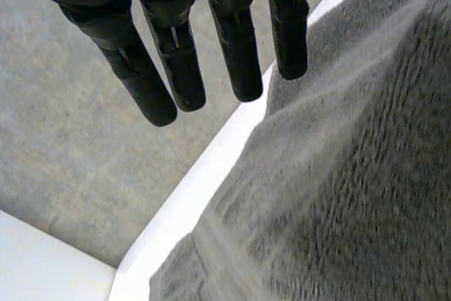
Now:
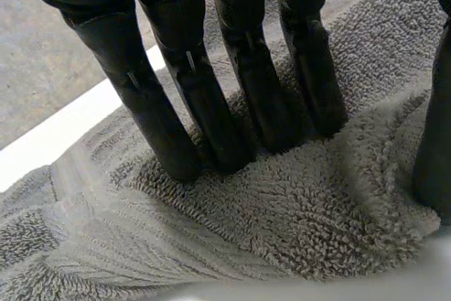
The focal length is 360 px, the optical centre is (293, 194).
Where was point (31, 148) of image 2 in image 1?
[173, 213]
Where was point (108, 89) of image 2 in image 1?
[220, 144]
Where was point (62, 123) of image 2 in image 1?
[191, 185]
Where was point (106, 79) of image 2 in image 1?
[216, 135]
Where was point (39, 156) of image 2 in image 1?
[181, 219]
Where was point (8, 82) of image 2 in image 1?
[146, 162]
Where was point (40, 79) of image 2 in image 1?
[167, 151]
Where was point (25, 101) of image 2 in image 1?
[160, 173]
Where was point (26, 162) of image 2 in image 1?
[172, 226]
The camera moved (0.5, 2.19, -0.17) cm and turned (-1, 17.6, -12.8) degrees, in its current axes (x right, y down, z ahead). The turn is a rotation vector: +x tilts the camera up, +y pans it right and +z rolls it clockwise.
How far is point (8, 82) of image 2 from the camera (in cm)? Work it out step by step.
Match in image 1: (146, 162)
Lens distortion: small
With the camera's turn undone = (146, 162) rotated by (1, -17.6, 12.8) degrees = (8, 96)
Shift in y = 96 - 82 = 14 px
Pixels from centre = 96 - 194 = -98 px
Depth = (focal length * move down - pixels from centre * move ahead) / shift = (360 * 2.19 - (-98) * (-0.17)) / 14 = (788.4 - 16.66) / 14 = 771.74 / 14 = 55.1 cm
